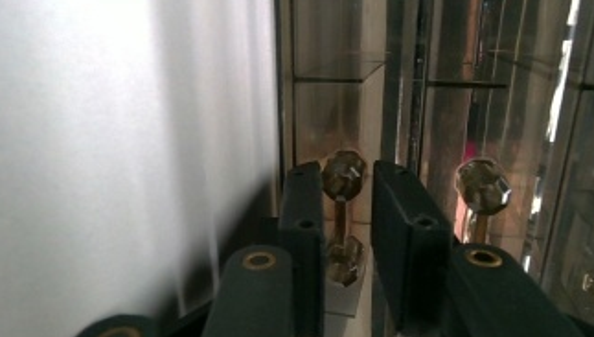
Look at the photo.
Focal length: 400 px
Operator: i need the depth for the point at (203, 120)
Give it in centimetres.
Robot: around 7.2 centimetres
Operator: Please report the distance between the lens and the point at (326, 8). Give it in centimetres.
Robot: around 9.2 centimetres
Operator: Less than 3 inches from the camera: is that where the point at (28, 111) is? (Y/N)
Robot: Y
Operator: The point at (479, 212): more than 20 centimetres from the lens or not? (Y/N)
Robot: N
